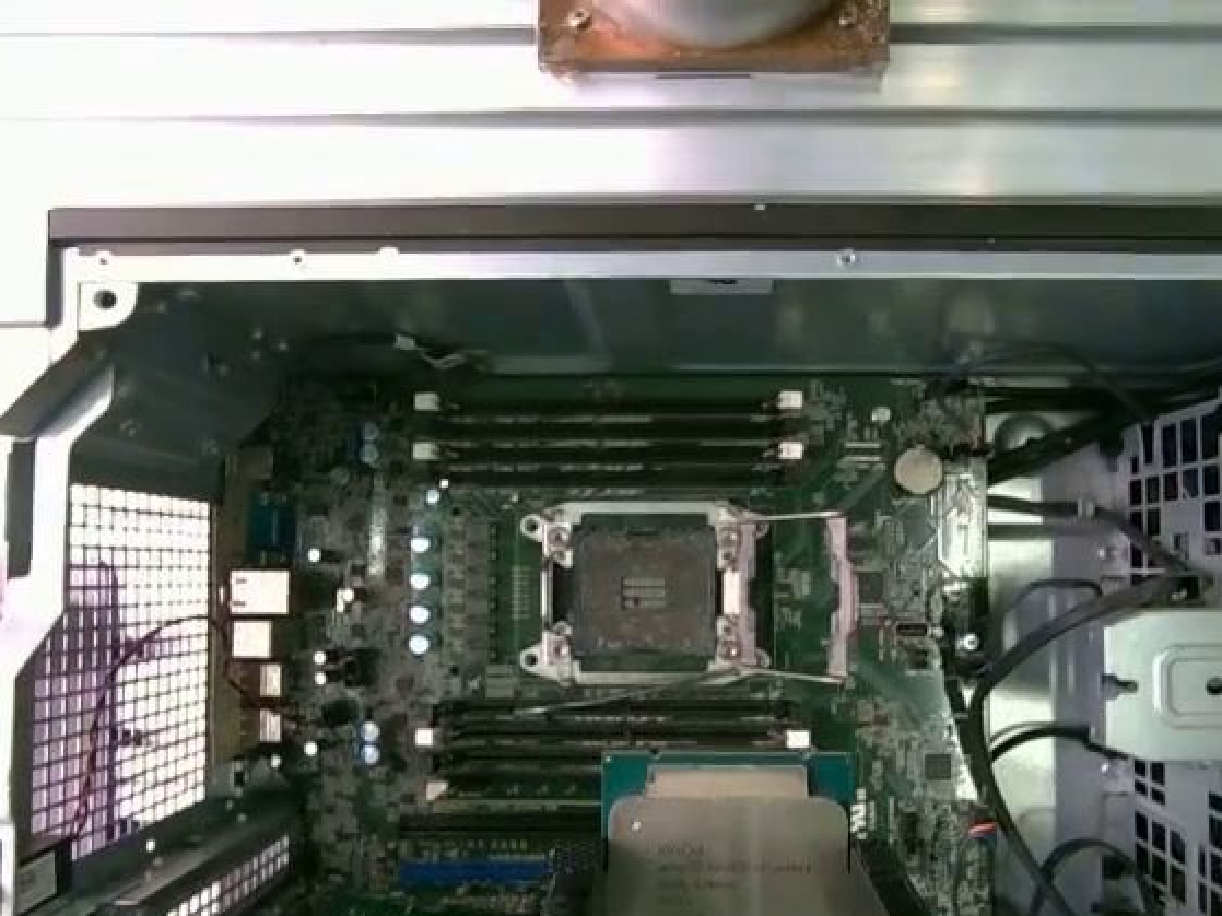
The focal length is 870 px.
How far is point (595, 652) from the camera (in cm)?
35.7
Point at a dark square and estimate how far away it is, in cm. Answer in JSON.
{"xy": [643, 584], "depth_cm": 36.0}
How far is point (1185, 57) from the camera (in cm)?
39.3
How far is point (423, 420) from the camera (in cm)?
35.3
